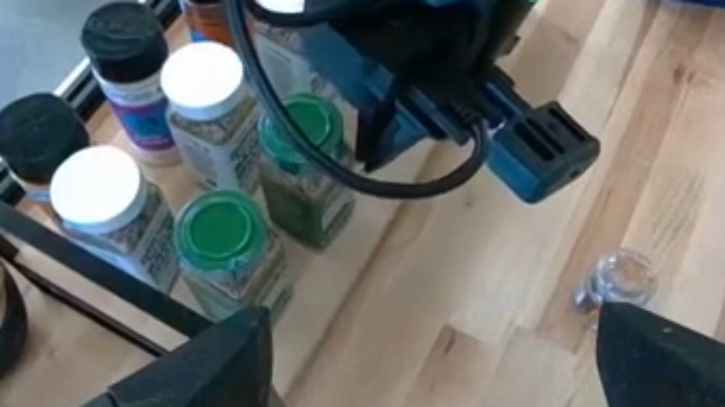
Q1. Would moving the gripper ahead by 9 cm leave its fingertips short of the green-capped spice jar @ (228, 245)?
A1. Yep.

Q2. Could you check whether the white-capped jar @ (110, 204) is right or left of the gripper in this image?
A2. left

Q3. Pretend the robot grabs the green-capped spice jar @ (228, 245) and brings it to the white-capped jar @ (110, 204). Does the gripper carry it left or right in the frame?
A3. left

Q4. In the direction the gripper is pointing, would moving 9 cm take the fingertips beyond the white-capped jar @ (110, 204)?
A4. Nope.

